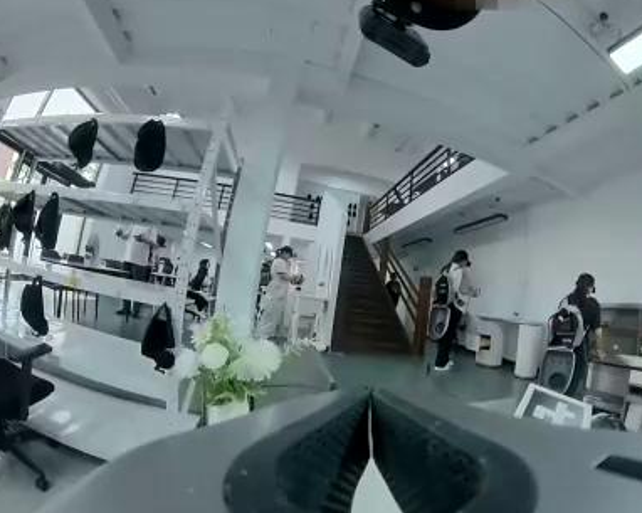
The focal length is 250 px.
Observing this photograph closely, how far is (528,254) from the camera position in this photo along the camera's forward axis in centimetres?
276.4

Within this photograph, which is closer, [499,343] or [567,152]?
[567,152]

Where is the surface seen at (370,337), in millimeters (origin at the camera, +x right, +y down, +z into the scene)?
(708, 1194, 3560)

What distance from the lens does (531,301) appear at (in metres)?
2.600

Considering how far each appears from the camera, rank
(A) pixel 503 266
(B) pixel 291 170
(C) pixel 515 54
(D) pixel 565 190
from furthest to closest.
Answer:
(B) pixel 291 170 > (A) pixel 503 266 > (D) pixel 565 190 > (C) pixel 515 54

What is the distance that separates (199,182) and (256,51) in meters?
1.344

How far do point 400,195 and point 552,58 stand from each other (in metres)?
3.483

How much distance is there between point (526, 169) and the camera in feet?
6.206

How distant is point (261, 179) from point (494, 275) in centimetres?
355.9

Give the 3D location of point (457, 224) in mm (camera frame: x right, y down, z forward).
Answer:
(2273, -553, 3819)

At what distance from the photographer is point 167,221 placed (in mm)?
1509

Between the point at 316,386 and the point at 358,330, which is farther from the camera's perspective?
the point at 358,330

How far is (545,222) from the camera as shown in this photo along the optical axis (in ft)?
8.380

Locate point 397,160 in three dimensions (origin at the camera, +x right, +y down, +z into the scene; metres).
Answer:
(1.493, -1.951, 4.754)

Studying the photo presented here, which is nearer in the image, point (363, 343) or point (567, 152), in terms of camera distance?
point (567, 152)

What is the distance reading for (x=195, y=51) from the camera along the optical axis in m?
1.606

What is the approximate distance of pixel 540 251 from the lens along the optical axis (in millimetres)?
2588

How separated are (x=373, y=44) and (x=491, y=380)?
11.167ft

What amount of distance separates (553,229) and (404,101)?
2.576 m

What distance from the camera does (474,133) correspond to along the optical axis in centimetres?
183.1

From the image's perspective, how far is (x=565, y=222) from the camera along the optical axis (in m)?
2.258

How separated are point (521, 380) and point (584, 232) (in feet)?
6.324

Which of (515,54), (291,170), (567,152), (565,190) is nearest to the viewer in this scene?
(515,54)
